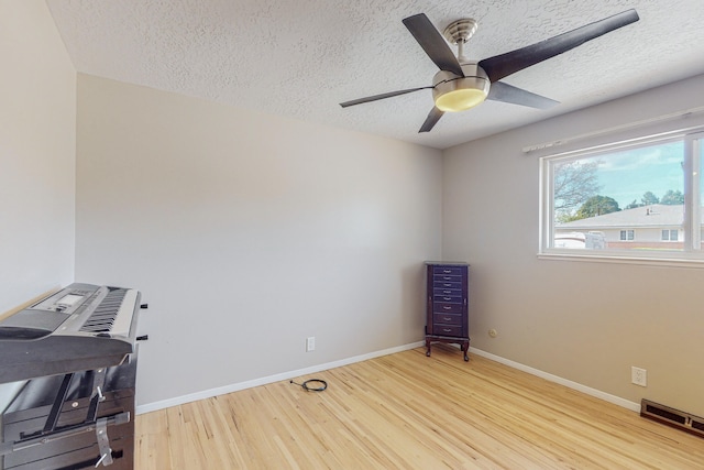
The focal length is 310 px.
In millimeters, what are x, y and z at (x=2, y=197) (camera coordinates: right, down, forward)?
(-1168, -125, 1048)

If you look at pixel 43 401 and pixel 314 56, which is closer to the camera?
pixel 43 401

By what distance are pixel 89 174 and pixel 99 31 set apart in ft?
2.97

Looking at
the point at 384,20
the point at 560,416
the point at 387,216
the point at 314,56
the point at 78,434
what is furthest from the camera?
the point at 387,216

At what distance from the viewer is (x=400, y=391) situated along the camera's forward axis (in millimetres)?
2658

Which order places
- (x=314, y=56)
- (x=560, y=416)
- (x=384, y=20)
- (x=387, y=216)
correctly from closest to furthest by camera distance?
(x=384, y=20) < (x=314, y=56) < (x=560, y=416) < (x=387, y=216)

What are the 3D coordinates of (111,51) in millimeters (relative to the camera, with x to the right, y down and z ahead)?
(-1430, -1093, 1864)

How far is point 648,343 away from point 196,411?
3389 mm

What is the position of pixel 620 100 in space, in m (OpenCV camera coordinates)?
(2.12, -1.06, 2.47)

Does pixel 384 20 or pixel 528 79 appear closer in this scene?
pixel 384 20

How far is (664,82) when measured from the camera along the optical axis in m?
2.21

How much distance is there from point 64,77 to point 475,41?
235 centimetres

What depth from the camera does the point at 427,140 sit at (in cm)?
359

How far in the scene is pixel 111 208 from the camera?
2.18 m

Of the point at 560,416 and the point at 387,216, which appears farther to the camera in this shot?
the point at 387,216

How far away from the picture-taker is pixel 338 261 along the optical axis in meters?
3.19

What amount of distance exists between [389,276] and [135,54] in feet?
9.41

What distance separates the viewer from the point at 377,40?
1759 millimetres

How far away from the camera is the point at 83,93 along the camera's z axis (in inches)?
82.4

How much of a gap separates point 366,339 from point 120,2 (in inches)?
125

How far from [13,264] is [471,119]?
3.16 metres

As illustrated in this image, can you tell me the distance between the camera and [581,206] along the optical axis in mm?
2842

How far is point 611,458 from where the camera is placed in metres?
1.85
